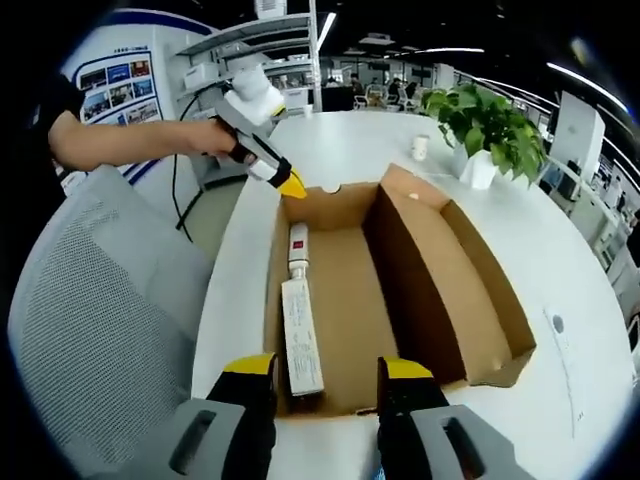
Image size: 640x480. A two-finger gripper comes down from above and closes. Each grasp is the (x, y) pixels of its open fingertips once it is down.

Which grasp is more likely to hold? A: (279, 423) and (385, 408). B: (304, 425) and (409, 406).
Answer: A

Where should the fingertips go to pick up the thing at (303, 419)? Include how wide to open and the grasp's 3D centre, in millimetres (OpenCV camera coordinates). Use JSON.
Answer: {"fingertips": [[330, 400], [333, 431]], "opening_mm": 28, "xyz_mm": [3, 127, 135]}

